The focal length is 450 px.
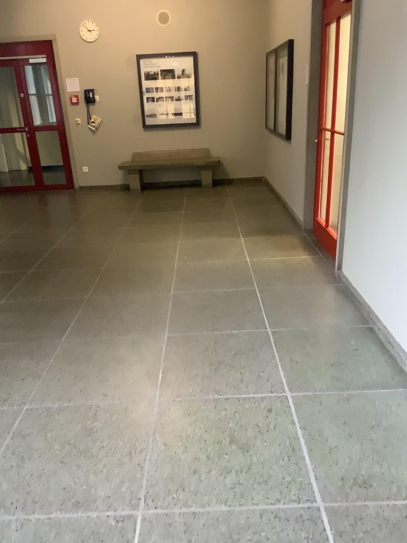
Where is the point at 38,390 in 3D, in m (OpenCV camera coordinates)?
(-0.91, 0.69, 2.49)

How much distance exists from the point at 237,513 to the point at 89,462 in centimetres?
69

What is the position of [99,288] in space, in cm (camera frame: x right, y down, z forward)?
(-86, 19, 377)

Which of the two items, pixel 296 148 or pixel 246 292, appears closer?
pixel 246 292

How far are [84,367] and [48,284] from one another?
1463 millimetres

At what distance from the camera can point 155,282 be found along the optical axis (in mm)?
3842

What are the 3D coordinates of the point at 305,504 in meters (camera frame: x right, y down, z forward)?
(0.39, 0.91, 1.71)

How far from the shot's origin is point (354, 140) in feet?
10.1

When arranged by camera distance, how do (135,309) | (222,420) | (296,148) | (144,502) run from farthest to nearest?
1. (296,148)
2. (135,309)
3. (222,420)
4. (144,502)

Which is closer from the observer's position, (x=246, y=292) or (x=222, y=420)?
(x=222, y=420)

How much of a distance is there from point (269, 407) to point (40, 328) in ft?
5.75

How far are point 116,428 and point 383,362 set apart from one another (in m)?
1.52

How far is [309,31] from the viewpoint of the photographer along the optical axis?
435cm

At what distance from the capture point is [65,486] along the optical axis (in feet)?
6.10

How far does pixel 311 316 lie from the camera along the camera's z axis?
3129 millimetres

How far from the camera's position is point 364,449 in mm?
1951

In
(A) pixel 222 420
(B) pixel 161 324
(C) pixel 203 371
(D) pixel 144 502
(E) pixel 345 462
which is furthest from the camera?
(B) pixel 161 324

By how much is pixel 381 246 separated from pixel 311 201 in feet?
5.40

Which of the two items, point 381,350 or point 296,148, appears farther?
point 296,148

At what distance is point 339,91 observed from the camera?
131 inches

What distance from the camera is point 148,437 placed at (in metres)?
2.10

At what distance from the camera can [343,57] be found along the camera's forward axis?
317 centimetres

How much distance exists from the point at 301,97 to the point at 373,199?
2.21 meters
